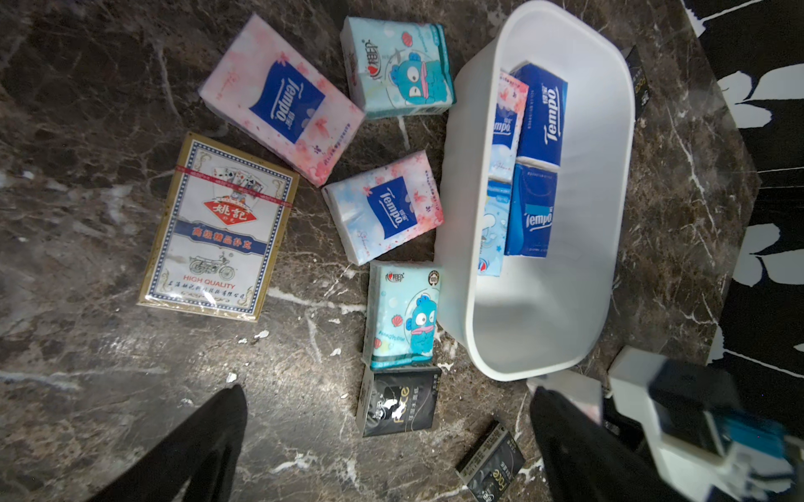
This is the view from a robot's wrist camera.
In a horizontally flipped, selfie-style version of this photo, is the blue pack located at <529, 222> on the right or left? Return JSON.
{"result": "left"}
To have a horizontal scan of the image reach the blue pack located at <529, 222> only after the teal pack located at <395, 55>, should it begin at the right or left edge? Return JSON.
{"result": "left"}
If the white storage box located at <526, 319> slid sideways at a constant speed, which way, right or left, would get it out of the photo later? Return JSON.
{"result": "left"}
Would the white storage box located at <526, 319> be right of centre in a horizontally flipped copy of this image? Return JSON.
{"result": "no"}
